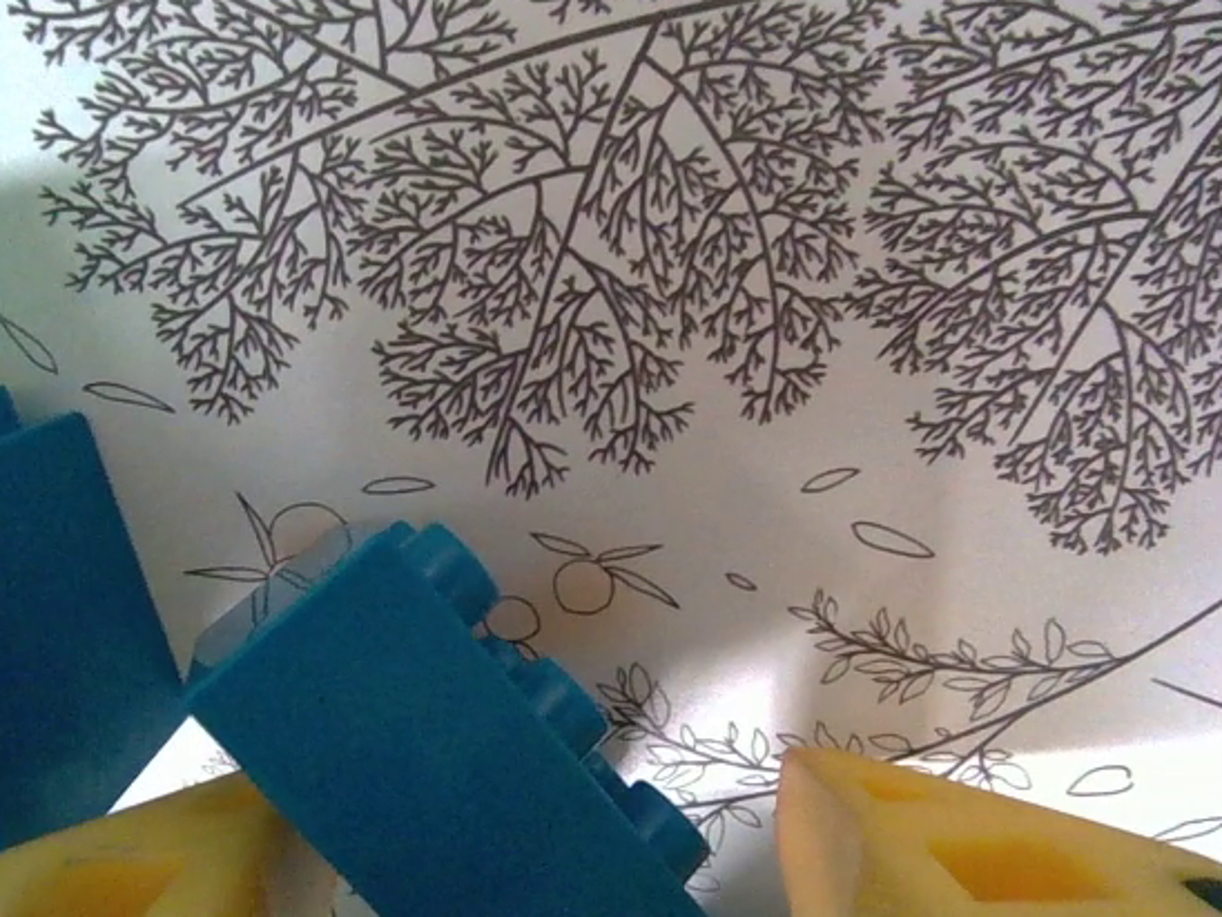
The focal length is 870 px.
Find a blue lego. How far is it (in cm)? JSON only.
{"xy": [431, 761], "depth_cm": 7.2}
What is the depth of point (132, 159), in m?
0.087
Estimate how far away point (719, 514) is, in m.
0.093
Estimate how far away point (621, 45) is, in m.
0.081
